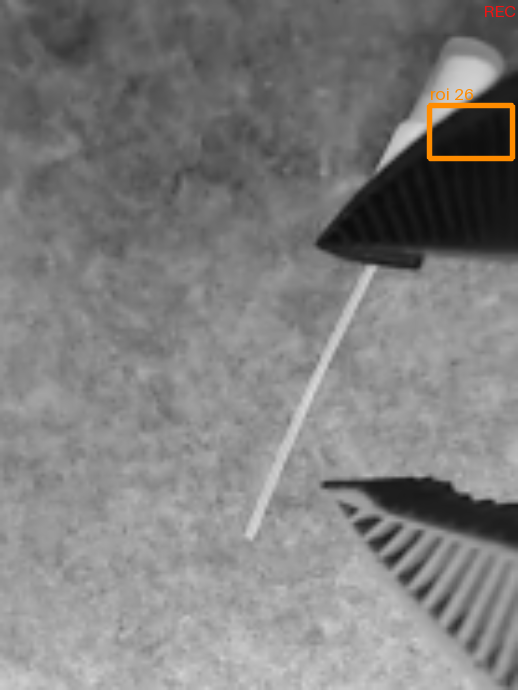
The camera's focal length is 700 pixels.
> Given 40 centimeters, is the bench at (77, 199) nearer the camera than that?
Yes.
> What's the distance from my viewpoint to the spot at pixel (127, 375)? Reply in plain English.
The spot at pixel (127, 375) has a depth from the camera of 21.8 centimeters.
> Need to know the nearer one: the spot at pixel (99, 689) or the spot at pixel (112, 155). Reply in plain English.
The nearer to the camera, of the spot at pixel (99, 689) and the spot at pixel (112, 155), is the spot at pixel (112, 155).
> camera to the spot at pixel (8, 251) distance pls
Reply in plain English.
Measured from the camera, the spot at pixel (8, 251) is 21.2 centimeters away.
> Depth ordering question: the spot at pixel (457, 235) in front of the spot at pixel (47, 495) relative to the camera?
Yes.
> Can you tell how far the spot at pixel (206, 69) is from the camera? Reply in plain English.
Looking through the camera, the spot at pixel (206, 69) is about 20.1 centimeters away.
